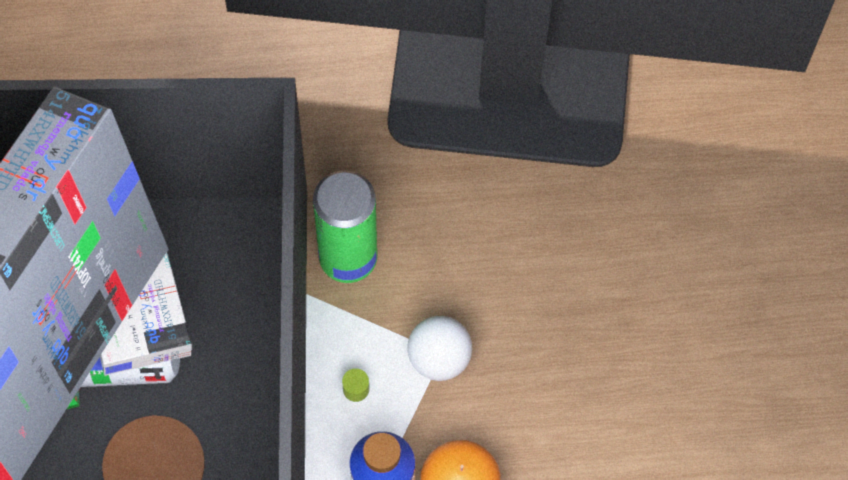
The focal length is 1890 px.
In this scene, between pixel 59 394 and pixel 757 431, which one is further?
pixel 757 431

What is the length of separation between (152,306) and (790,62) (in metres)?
0.608

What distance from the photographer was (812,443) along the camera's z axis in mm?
1653

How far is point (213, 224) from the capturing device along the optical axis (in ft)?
5.660

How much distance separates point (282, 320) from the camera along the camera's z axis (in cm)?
145.8

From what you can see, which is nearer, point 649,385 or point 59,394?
point 59,394

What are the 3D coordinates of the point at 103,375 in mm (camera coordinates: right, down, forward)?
(-269, 114, 1590)

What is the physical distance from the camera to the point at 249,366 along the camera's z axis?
1672mm

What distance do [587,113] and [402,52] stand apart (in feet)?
0.605

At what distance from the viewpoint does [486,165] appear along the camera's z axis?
1.755 m

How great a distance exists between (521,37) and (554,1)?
43 mm

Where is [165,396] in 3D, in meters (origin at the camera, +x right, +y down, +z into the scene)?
(-0.227, 0.137, 1.660)

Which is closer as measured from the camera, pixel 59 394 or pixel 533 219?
pixel 59 394

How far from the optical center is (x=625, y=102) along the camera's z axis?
5.818ft

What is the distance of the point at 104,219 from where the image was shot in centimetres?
145.1

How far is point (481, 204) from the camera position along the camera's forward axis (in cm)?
174.0

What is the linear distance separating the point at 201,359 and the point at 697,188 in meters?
0.481
